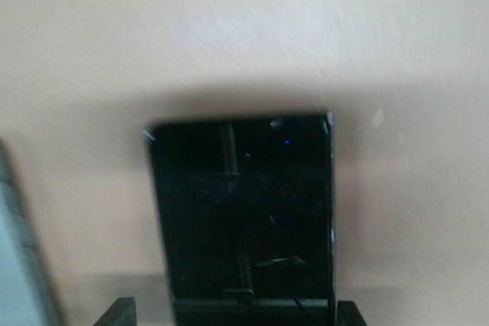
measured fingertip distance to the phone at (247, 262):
4 cm
